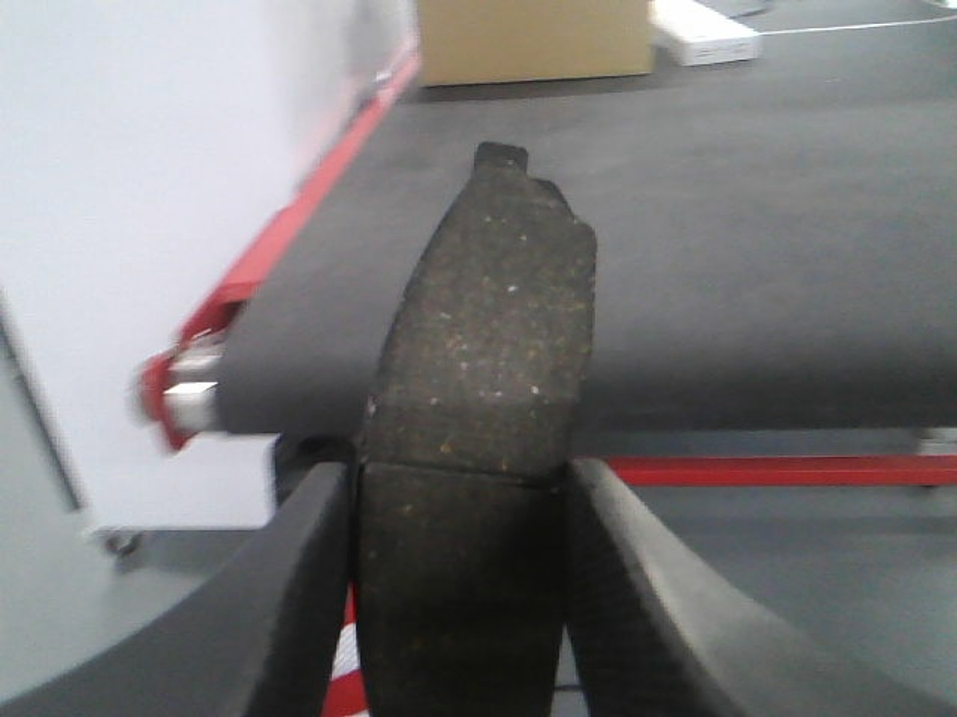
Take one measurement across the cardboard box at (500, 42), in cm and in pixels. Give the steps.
Physical span ≈ 42.3 cm
Edge pixels: (420, 42), (649, 42)
Span in the image = 649 − 420 = 229 px
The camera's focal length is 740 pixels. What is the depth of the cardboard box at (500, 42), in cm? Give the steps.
Depth = focal length × physical span ÷ span in the image = 740 × 42.3 ÷ 229 = 136.7 cm
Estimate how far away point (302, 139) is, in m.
1.111
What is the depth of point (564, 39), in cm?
137.6
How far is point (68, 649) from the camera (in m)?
1.387
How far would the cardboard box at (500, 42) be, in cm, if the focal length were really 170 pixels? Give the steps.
Depth = focal length × physical span ÷ span in the image = 170 × 42.3 ÷ 229 = 31.4 cm
